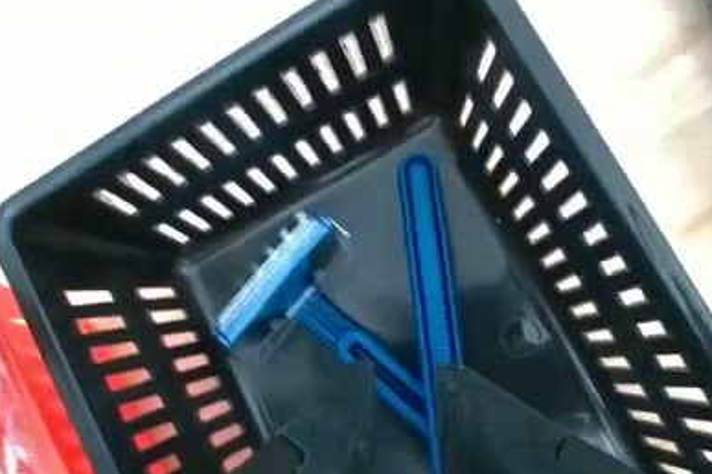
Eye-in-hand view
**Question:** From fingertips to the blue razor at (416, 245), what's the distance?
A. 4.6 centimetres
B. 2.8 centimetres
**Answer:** A

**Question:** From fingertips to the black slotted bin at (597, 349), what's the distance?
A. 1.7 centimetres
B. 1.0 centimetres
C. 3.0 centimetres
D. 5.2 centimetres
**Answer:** D

